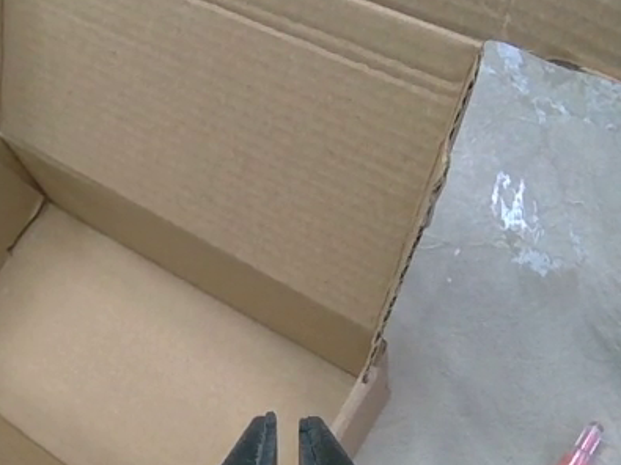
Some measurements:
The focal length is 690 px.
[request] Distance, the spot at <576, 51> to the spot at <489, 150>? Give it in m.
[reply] 0.136 m
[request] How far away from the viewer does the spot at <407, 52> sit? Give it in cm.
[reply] 16.9 cm
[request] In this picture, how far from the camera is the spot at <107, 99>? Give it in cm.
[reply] 22.3 cm
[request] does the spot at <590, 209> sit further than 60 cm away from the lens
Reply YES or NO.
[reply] NO
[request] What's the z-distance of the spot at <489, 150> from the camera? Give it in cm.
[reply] 28.2 cm
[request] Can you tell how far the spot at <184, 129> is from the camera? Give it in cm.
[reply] 21.1 cm
